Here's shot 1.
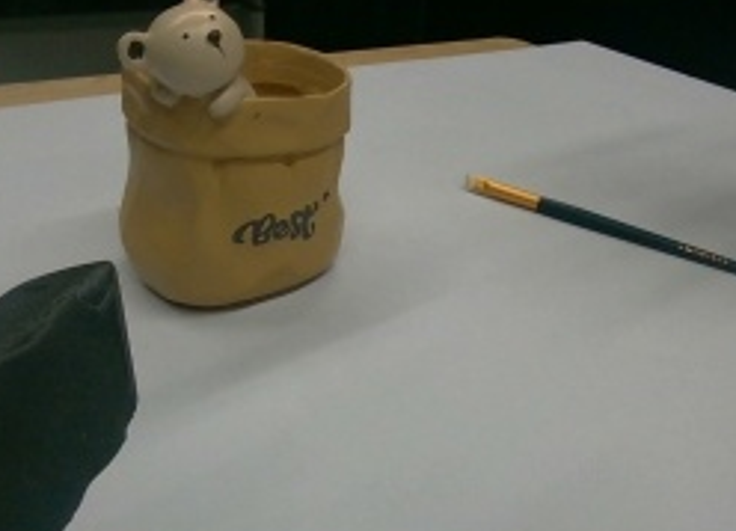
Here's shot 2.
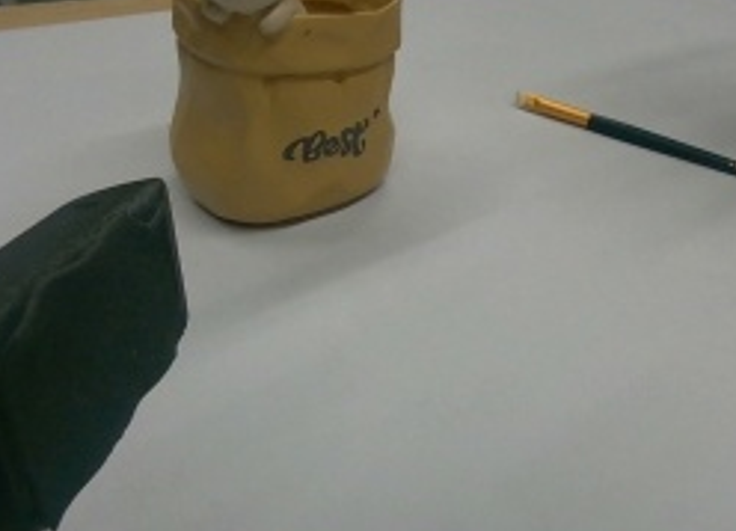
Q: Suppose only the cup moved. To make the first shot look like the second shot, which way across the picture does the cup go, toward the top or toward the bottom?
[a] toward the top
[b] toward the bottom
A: [a]
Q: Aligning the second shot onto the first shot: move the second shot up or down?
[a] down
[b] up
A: [a]
